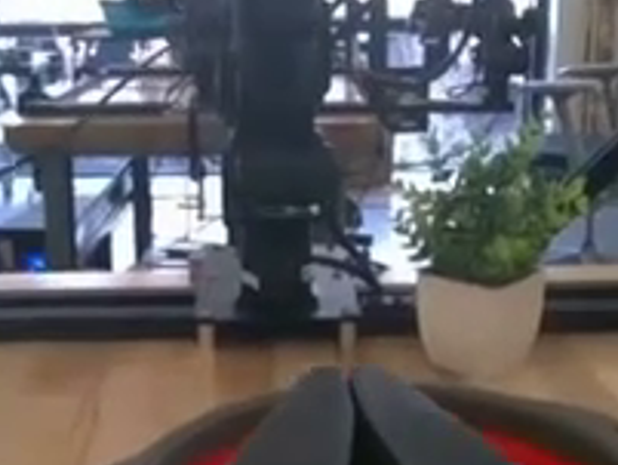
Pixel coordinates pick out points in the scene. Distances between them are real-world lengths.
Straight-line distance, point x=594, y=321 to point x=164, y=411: 35.0 cm.
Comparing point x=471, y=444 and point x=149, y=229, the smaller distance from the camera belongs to point x=471, y=444.
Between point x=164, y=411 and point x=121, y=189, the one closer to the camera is point x=164, y=411.
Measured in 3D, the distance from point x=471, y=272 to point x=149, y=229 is 259.8 cm.
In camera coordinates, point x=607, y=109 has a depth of 328.0 cm.
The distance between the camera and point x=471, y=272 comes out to 66.3 cm.
